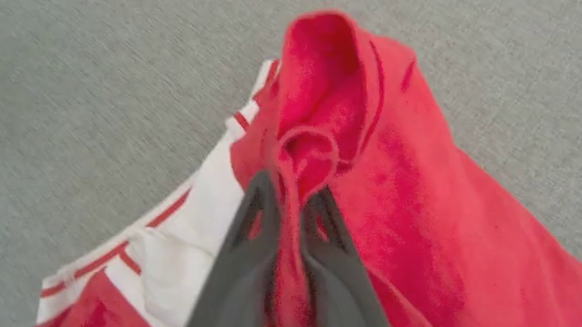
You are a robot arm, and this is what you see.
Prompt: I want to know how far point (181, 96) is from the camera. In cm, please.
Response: About 22.2 centimeters.

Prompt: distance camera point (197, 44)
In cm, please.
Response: About 23.2 centimeters.

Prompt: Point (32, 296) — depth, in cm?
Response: About 20.1 centimeters.

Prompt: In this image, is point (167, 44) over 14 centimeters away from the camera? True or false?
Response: True.

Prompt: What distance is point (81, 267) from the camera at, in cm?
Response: About 19.6 centimeters.

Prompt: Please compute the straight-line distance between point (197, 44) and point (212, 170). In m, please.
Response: About 0.075 meters.

